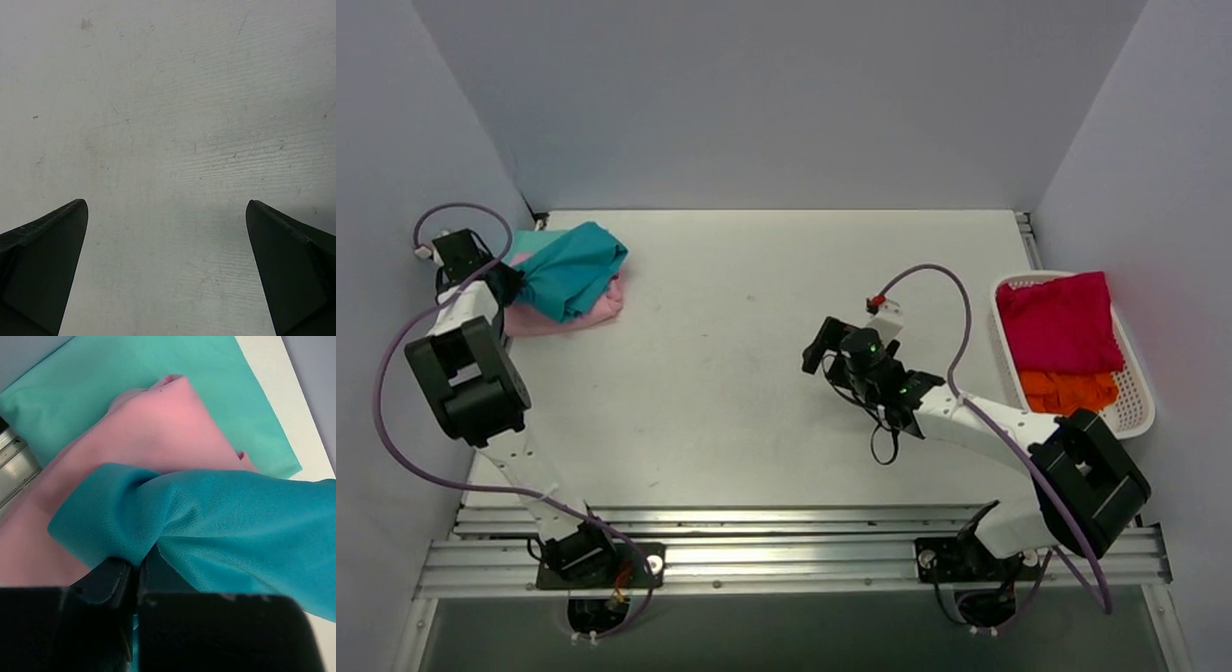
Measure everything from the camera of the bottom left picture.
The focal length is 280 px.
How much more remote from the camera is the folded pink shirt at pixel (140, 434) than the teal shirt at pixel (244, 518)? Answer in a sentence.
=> Relative to the camera, the folded pink shirt at pixel (140, 434) is deeper than the teal shirt at pixel (244, 518) by 3.7 cm.
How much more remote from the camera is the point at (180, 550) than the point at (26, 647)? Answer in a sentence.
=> Relative to the camera, the point at (180, 550) is deeper than the point at (26, 647) by 11.5 cm.
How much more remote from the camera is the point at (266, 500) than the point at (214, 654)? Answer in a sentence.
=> Relative to the camera, the point at (266, 500) is deeper than the point at (214, 654) by 13.9 cm.
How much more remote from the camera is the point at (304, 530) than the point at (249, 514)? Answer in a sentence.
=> Relative to the camera, the point at (304, 530) is deeper than the point at (249, 514) by 2.8 cm.
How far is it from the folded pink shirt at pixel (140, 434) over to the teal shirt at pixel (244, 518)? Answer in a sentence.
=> The actual distance between the folded pink shirt at pixel (140, 434) and the teal shirt at pixel (244, 518) is close to 9.2 cm.
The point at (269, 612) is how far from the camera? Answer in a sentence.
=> The distance from the camera to the point at (269, 612) is 3.2 cm.
